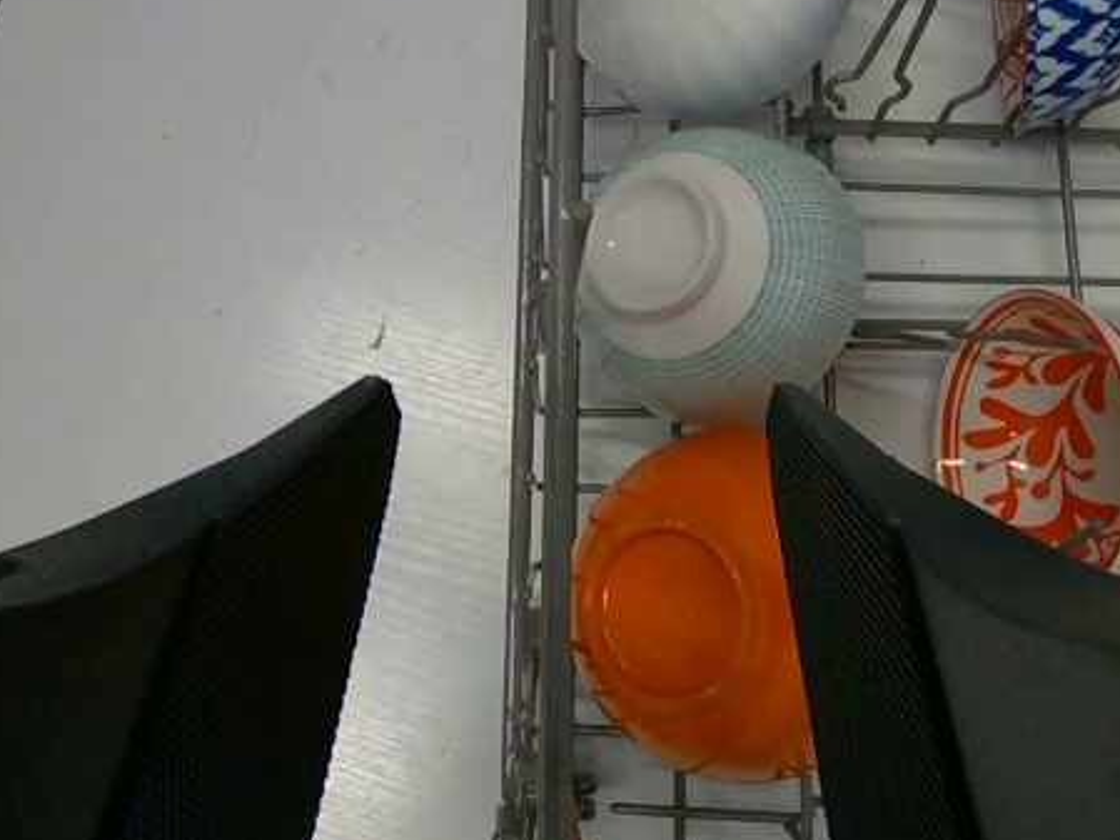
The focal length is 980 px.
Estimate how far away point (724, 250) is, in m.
0.31
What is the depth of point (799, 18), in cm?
33.9
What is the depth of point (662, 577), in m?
0.30
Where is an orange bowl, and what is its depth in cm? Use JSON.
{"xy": [684, 616], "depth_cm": 28.9}
